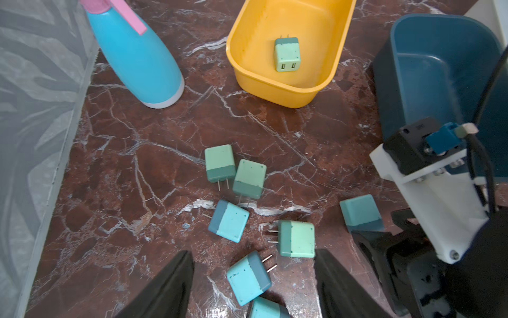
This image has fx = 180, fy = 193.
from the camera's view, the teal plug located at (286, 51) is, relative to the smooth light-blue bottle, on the right.
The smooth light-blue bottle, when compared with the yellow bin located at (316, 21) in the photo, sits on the left.
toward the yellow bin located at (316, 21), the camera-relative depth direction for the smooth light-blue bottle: farther
